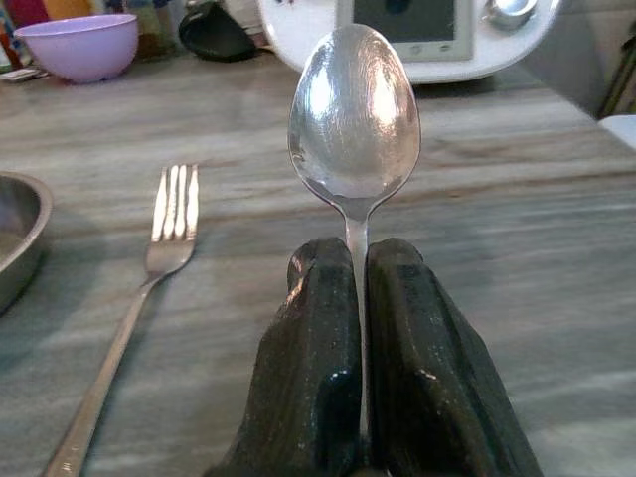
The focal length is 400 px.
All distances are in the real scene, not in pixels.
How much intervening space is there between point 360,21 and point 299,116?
27.1 centimetres

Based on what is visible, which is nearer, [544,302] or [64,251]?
[544,302]

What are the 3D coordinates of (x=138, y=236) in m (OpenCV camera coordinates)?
(-0.093, 0.002, 0.211)

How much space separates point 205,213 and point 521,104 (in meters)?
0.269

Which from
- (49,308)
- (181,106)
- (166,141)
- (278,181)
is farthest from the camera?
(181,106)

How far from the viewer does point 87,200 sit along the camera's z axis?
24.7 centimetres

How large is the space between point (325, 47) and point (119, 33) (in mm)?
450

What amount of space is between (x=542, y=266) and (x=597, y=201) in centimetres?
7.0

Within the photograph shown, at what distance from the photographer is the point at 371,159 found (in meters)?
0.125

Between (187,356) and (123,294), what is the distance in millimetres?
51

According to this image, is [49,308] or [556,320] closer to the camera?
[556,320]

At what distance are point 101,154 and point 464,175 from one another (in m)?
0.263

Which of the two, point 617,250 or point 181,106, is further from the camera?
point 181,106

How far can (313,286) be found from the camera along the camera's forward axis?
0.244 feet

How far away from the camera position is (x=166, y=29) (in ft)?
1.909

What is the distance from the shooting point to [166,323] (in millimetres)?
161

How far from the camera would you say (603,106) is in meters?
0.626

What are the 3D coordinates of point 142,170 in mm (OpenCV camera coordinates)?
(-120, -43, 278)

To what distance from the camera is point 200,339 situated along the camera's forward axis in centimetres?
15.3

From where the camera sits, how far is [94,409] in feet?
0.428

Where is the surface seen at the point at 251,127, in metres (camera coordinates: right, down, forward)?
(-0.053, -0.086, 0.332)

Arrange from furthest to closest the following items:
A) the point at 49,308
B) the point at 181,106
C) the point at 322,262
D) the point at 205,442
the point at 181,106 > the point at 49,308 > the point at 205,442 > the point at 322,262

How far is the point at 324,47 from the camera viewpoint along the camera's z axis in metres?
0.133
